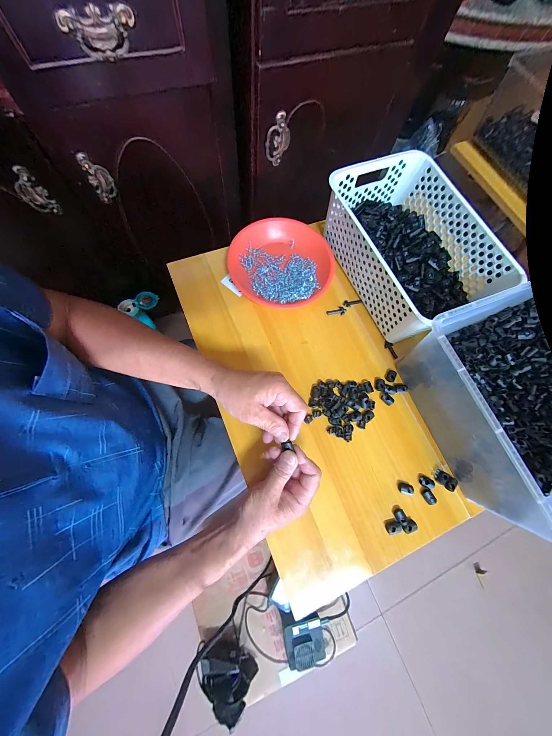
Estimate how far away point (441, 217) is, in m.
0.394
